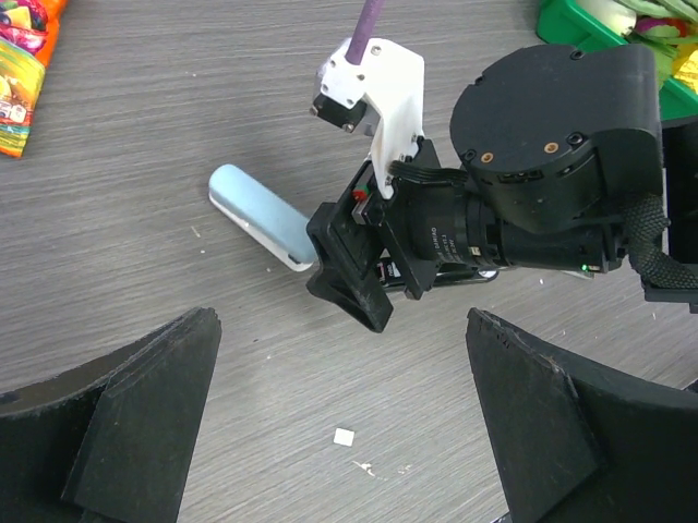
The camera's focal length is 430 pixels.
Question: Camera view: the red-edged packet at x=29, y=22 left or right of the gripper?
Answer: left

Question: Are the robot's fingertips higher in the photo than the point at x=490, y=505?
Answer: yes

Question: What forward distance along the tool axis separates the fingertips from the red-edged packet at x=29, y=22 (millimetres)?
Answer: ~252 millimetres

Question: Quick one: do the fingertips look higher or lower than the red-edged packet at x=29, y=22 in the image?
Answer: lower

